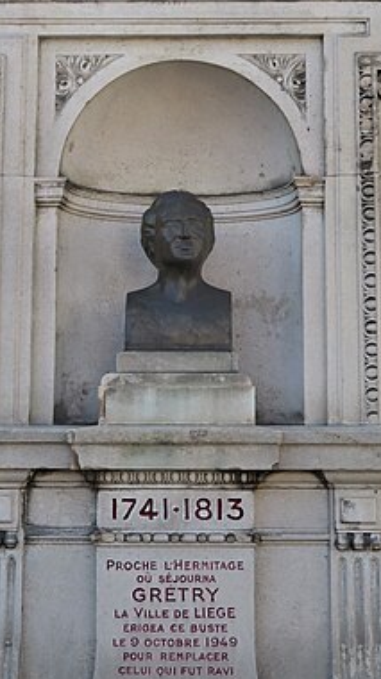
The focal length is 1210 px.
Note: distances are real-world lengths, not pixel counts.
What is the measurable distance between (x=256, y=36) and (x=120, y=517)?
124 inches

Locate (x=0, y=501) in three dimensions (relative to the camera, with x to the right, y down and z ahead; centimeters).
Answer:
(-112, 96, 724)

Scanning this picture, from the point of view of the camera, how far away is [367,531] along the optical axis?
7.22 meters

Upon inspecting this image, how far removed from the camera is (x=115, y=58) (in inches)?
305

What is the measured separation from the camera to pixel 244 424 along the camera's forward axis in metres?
7.21

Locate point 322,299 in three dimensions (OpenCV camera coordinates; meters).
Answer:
(0.82, -0.25, 7.50)

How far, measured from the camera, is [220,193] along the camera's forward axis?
8594 mm

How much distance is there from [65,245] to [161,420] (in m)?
1.59

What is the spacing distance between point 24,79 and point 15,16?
42cm

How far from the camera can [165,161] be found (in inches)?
340

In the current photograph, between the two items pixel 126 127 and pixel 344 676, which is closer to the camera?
pixel 344 676

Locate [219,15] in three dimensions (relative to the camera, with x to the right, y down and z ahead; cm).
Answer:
(19, -209, 769)

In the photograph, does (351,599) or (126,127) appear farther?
(126,127)

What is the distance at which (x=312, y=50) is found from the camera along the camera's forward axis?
7704mm

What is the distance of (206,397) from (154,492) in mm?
635

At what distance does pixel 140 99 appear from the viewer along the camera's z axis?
839cm

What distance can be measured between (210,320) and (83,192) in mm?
1362

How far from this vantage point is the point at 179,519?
23.7 ft

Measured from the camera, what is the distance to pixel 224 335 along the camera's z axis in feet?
25.0

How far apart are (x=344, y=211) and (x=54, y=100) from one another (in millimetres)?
1983
